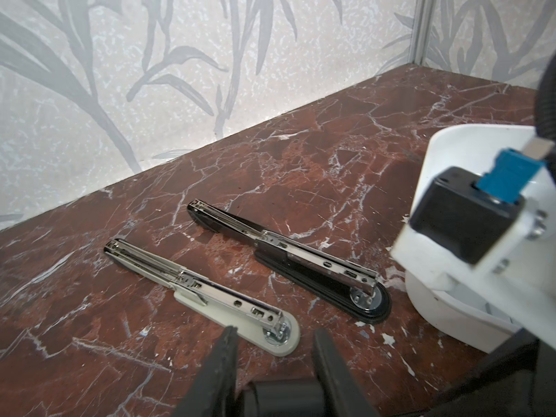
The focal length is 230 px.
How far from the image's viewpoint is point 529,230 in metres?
0.083

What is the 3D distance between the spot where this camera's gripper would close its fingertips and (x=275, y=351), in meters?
0.143

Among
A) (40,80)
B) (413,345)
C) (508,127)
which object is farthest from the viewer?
(40,80)

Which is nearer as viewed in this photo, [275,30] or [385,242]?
[385,242]

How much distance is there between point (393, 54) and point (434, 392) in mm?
760

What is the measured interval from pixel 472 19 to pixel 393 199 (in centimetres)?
54.6

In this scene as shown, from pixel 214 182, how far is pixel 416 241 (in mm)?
374

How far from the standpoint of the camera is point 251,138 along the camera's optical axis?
522 millimetres

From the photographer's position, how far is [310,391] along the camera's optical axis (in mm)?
68

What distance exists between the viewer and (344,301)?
23.2 centimetres

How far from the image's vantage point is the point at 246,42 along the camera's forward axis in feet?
1.662

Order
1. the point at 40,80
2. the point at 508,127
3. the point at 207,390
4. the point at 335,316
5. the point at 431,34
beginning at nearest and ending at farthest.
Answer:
the point at 207,390 → the point at 335,316 → the point at 508,127 → the point at 40,80 → the point at 431,34

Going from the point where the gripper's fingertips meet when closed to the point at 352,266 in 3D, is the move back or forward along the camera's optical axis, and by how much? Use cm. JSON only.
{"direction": "forward", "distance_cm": 13.8}

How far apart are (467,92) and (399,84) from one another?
5.62 inches

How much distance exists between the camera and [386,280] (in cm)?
24.8

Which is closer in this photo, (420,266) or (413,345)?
(420,266)

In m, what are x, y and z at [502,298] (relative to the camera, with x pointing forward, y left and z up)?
(0.091, -0.086, -0.032)

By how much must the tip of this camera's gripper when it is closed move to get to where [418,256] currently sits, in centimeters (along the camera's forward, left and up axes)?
(1.8, -6.8, 2.9)

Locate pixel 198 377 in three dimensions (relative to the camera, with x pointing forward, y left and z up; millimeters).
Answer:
(68, 23, -46)

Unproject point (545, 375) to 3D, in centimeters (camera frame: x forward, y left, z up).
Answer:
(9.5, -10.7, -6.2)

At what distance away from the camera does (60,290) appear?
324mm

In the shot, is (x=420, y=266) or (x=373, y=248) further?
(x=373, y=248)

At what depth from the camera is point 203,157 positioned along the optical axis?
50.4cm

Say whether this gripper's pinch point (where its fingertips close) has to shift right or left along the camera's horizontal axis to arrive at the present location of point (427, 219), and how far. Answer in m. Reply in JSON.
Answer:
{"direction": "right", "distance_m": 0.068}

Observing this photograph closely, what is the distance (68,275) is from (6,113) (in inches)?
12.23

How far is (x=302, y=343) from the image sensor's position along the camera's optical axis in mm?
224

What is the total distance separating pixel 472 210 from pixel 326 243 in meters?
0.207
